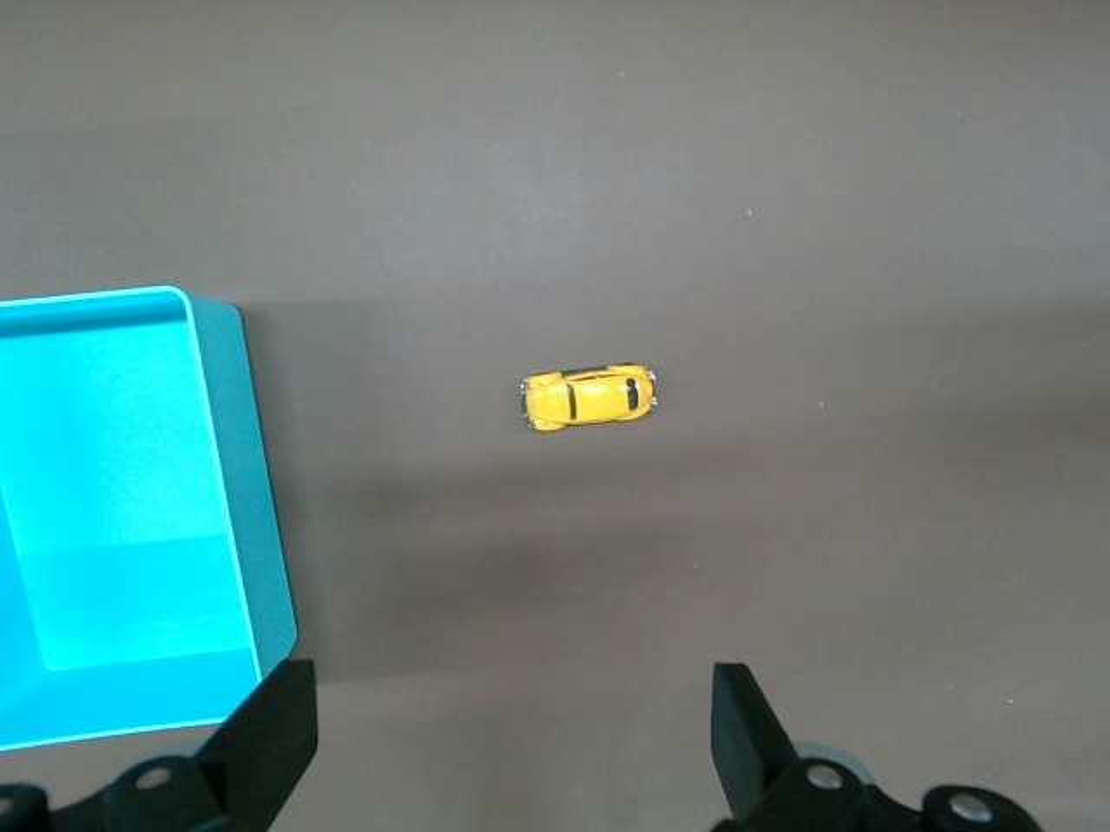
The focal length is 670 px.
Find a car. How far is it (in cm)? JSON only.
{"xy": [590, 399], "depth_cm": 54.1}
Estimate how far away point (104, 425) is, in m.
0.55
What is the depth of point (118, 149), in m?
0.52
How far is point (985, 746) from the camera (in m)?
0.65
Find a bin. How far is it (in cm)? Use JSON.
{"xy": [252, 501], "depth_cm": 52.1}
